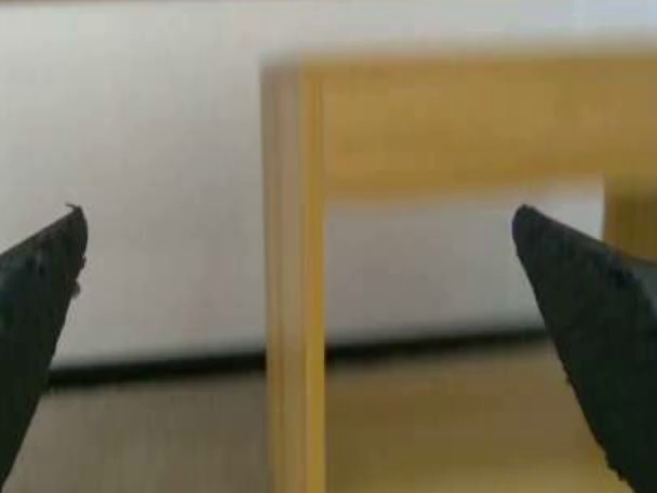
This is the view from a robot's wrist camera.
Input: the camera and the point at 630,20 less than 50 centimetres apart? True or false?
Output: false
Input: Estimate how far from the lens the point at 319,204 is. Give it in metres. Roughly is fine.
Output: 0.41 metres
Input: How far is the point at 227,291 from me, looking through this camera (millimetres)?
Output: 1008 millimetres
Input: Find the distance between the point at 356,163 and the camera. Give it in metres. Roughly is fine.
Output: 0.41 metres
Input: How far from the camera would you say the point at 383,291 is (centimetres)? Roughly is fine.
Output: 106 centimetres
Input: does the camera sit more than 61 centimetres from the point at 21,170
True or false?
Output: true
